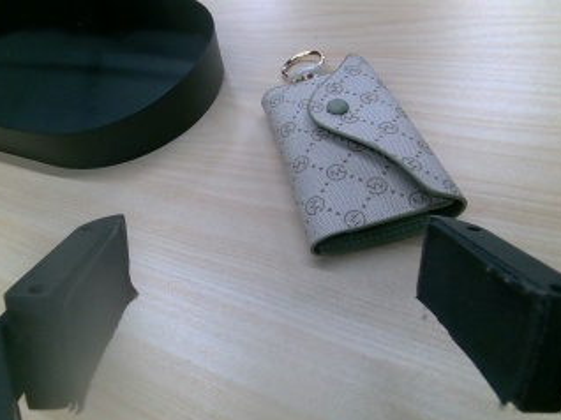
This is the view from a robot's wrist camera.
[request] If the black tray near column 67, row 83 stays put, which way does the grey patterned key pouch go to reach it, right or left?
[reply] left
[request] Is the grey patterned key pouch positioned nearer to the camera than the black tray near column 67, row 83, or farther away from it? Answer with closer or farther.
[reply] closer
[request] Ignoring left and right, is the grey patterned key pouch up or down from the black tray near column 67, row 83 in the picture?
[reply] down
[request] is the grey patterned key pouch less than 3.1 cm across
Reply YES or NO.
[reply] NO
